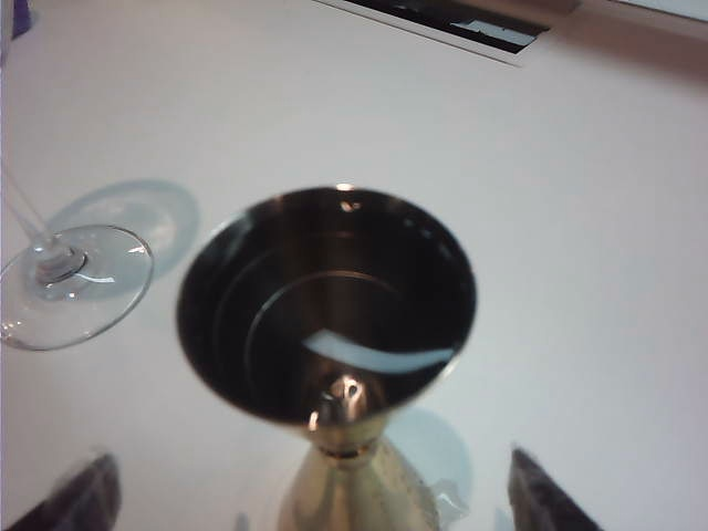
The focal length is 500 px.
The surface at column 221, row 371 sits 2.9 in from the camera.
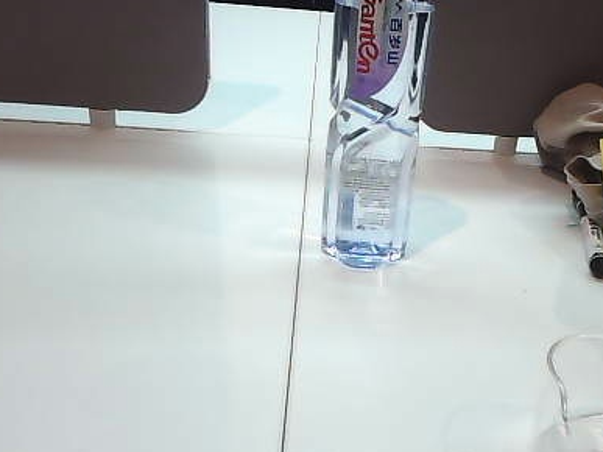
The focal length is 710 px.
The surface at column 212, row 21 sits 47.8 in from the camera.
